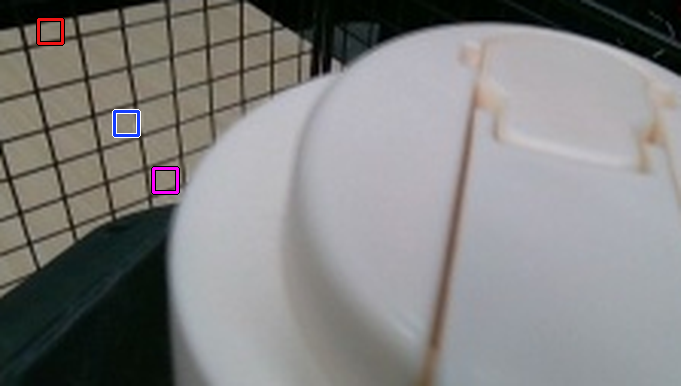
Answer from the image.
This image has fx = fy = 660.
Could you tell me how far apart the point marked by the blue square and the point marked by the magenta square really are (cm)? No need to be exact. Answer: 6 centimetres.
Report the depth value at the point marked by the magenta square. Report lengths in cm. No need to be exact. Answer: 35 centimetres.
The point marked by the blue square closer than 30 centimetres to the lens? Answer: No.
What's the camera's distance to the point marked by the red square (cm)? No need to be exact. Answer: 46 centimetres.
